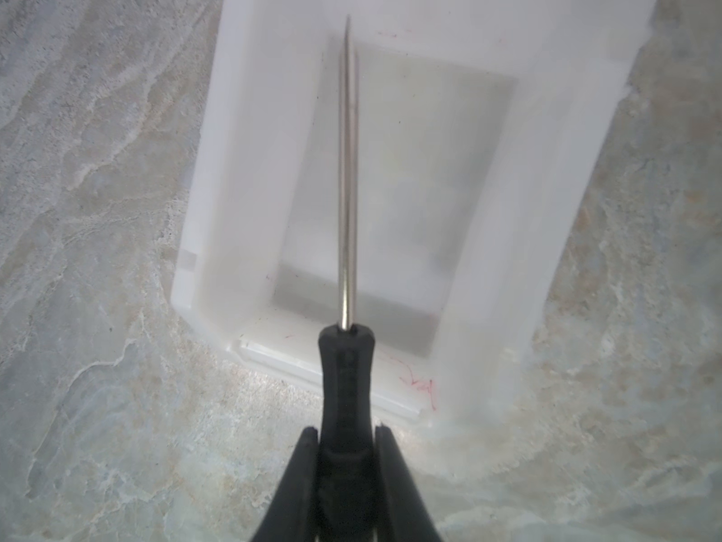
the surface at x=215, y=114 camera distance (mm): 117
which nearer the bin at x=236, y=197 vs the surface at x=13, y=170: bin at x=236, y=197
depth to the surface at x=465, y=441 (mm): 184
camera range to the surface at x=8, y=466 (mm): 243
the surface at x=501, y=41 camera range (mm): 153
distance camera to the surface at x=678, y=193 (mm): 156
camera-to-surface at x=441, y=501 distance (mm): 191
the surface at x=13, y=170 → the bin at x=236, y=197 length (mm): 214
